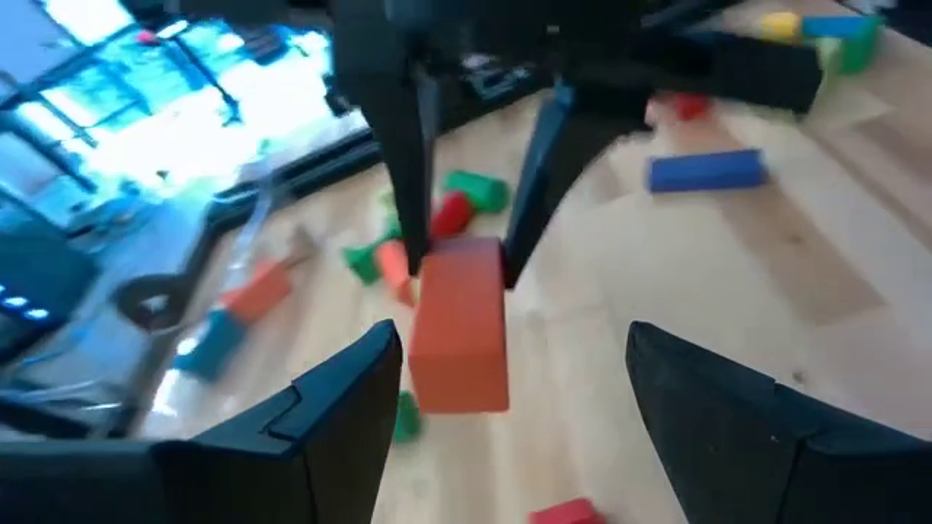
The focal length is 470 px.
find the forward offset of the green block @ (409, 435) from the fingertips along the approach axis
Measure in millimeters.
147 mm
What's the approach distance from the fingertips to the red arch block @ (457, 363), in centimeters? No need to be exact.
2 cm
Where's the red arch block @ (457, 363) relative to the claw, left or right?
left
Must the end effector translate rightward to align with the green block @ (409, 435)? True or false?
false
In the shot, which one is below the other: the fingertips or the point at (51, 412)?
the point at (51, 412)
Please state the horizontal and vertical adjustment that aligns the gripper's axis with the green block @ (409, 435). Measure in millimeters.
left by 49 mm, then down by 148 mm
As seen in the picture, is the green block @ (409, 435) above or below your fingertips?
below
